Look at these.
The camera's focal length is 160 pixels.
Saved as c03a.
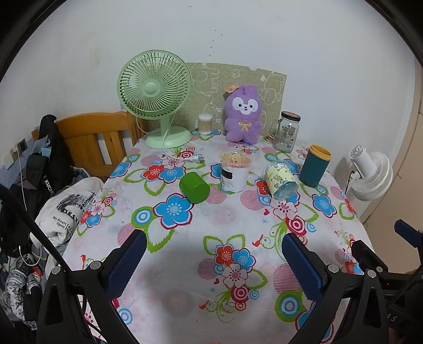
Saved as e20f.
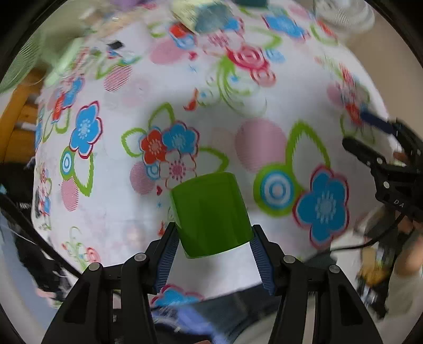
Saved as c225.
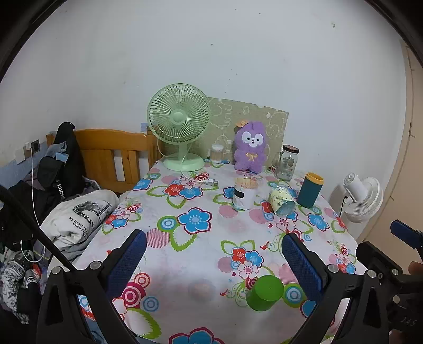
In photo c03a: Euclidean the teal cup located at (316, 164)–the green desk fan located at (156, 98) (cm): 46.3
